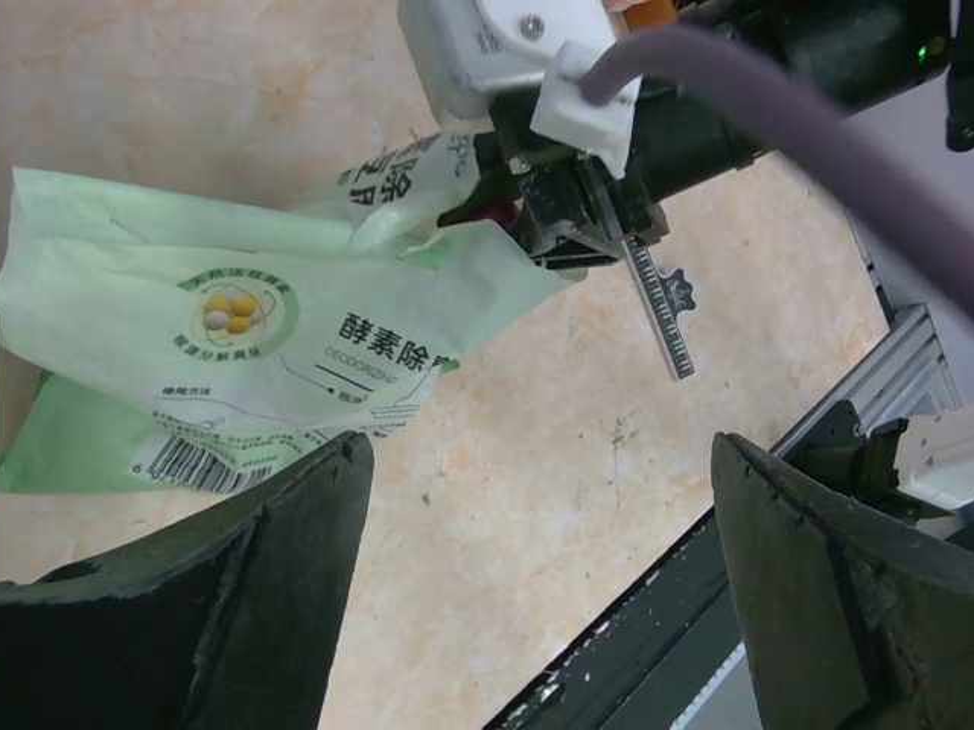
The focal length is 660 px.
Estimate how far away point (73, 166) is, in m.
0.367
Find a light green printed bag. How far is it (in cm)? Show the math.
Pixel: (245, 330)
Edge pixels: (1, 340), (547, 297)
Apparent span = sqrt((547 - 1)^2 + (340 - 297)^2) = 548 px
Actual span ≈ 20.4 cm
Depth = focal length * actual span / apparent span = 660 * 20.4 / 548 = 24.6 cm
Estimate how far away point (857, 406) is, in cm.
73.6
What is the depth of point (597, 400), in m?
0.549
